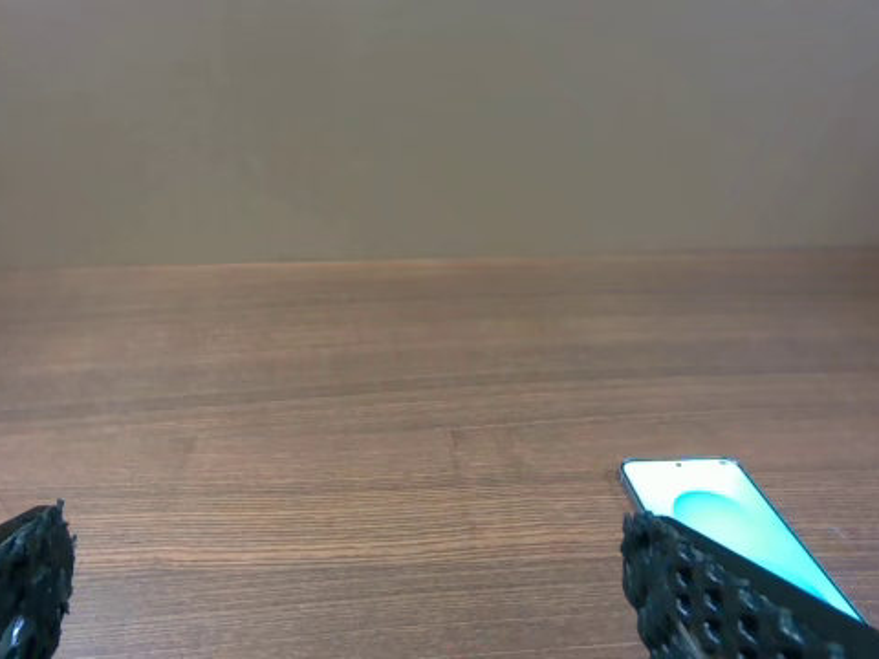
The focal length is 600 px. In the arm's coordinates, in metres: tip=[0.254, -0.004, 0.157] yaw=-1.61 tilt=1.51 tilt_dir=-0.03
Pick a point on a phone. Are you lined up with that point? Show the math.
Phone: at (727, 513)
Where the gripper would land if lowered straight down: below the image
Error right in the image ≈ 0.194 m
Error up in the image ≈ 0.160 m
Image right, in the arm's axes = (cos(yaw), sin(yaw)) = (cos(-1.61), sin(-1.61)) = (-0.039, -0.999)
Image up, in the arm's axes = (-sin(yaw), cos(yaw)) = (0.999, -0.039)
Move = error right × image right + error up × image up = 0.194 × (-0.039, -0.999) + 0.160 × (0.999, -0.039) = (0.152, -0.200) m
New position = tip + move = (0.254, -0.004) + (0.152, -0.200) = (0.406, -0.204) m
Length of the move = √(0.152² + (-0.200)²) = 0.251 m
Lined up (within 0.02 m)? 0.251 ≥ 0.02, so no
